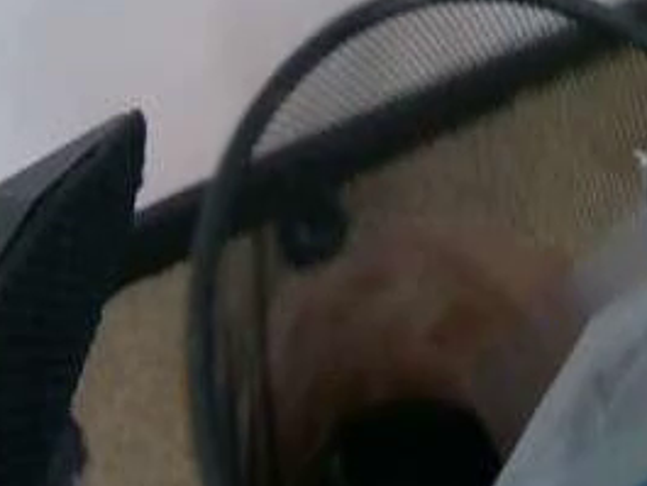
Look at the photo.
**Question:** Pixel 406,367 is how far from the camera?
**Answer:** 54.8 cm.

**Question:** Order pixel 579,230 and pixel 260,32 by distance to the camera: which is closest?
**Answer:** Pixel 260,32.

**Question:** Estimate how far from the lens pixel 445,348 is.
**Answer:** 55.4 cm.

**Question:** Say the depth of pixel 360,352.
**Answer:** 55.1 cm.

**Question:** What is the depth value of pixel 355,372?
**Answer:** 54.5 cm.

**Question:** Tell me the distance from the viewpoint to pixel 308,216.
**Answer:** 57.7 cm.

